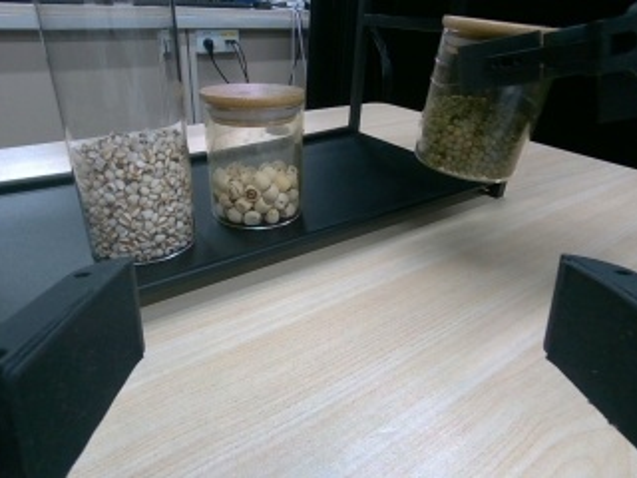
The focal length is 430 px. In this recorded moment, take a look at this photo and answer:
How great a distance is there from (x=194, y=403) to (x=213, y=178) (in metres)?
0.170

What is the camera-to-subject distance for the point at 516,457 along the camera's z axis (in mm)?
165

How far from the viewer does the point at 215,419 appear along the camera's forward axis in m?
0.173

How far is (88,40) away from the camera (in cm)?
19.7

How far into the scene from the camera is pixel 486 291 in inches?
10.50

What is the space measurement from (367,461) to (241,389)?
0.198ft

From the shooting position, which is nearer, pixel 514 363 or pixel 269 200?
pixel 514 363

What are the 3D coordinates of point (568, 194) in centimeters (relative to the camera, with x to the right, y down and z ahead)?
(24.5, -4.4, 42.8)

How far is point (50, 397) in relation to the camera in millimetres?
62

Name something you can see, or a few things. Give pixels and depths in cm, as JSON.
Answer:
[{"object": "green-bean jar", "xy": [476, 110], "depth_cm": 25.7}]

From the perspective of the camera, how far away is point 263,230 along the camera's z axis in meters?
0.310

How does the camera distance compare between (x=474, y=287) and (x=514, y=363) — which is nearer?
(x=514, y=363)

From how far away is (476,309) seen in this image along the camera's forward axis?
249 millimetres

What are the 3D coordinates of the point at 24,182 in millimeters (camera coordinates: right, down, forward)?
(-247, -48, 355)

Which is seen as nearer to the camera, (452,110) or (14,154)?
(452,110)

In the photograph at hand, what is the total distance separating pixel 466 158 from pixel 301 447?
19.6cm

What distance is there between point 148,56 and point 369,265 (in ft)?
0.580

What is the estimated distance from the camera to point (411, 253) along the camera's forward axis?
30.5cm
